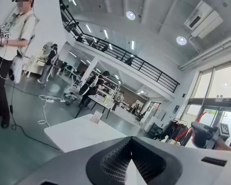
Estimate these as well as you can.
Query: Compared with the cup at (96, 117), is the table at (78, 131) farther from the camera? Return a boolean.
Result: False
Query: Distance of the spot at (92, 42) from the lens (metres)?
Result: Roughly 5.379m.
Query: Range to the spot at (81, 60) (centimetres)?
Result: Roughly 653.9cm.
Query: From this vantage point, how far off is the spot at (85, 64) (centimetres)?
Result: Roughly 650.4cm.
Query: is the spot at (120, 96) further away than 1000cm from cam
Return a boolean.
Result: False
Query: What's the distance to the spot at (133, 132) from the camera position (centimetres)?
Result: Roughly 329.2cm.
